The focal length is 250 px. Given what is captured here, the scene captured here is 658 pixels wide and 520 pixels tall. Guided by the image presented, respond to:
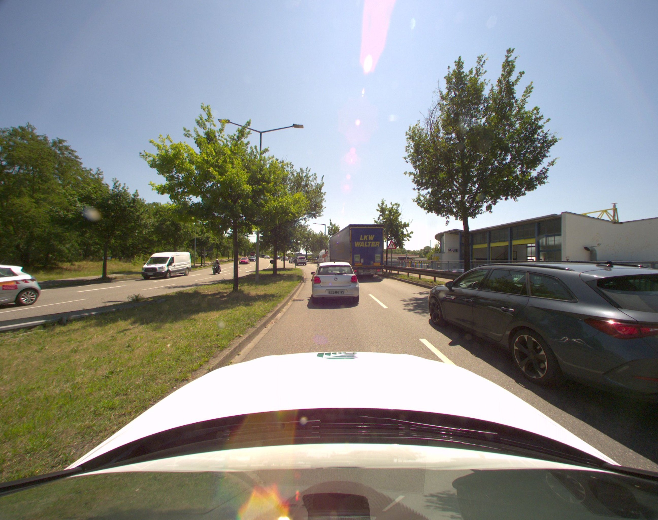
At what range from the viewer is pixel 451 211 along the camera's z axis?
12361mm

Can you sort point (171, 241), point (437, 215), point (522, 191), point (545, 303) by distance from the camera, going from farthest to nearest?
point (171, 241) > point (437, 215) > point (522, 191) > point (545, 303)

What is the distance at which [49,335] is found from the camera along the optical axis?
4.86 meters

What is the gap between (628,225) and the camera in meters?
21.5

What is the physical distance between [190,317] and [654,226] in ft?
118

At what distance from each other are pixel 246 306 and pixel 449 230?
32.4 meters

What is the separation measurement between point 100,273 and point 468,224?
3318 cm

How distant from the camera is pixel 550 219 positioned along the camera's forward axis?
2228cm

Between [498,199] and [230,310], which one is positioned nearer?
[230,310]

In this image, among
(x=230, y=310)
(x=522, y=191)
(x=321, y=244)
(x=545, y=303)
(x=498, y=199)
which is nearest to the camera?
(x=545, y=303)

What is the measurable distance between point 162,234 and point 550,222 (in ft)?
133

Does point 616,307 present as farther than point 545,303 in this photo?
No

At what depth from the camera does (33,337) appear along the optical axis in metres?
4.70

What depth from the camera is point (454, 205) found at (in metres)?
12.4

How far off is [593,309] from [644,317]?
329mm

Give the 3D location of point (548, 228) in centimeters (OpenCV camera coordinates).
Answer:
(1968, -270, 2258)

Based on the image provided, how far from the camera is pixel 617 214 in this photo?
2155cm

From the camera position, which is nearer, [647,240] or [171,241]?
[647,240]

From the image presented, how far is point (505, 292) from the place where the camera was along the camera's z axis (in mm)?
3613

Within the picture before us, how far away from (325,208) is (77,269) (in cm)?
2866

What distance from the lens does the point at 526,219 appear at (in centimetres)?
2384

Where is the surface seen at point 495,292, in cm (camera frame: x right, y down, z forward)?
(248, 51, 376)

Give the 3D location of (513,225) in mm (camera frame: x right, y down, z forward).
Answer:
(19195, -3468, 26200)
